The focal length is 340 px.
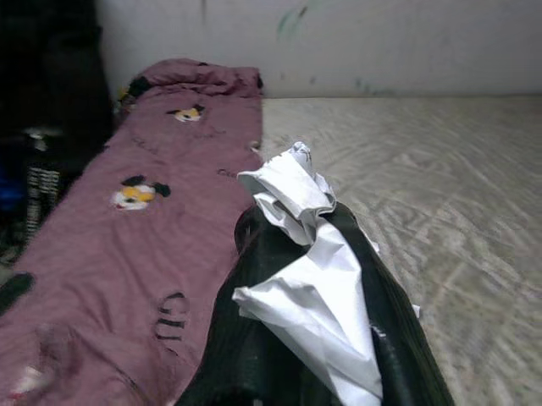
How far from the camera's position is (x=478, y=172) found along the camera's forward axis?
2.861 ft

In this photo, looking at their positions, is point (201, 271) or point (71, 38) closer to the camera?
point (201, 271)

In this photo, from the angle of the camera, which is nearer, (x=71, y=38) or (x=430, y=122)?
(x=71, y=38)

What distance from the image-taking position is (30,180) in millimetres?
1014

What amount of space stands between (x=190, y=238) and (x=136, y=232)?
109 millimetres

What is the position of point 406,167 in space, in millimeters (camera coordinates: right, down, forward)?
(349, -83, 884)

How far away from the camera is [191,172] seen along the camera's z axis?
2.648 ft

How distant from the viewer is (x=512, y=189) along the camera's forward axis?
806 mm

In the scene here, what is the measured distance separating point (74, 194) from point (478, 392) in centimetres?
80.1

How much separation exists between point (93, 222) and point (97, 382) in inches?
14.23

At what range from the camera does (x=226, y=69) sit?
1235 mm

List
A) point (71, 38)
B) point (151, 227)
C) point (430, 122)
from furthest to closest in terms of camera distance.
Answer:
point (430, 122), point (71, 38), point (151, 227)

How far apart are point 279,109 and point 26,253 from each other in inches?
34.44

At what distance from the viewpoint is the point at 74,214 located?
27.01 inches

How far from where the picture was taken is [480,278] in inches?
22.54

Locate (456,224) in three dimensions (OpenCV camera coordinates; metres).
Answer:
(0.373, 0.049, 0.694)

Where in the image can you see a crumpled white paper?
[314,291]

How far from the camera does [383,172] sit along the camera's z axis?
0.862 metres
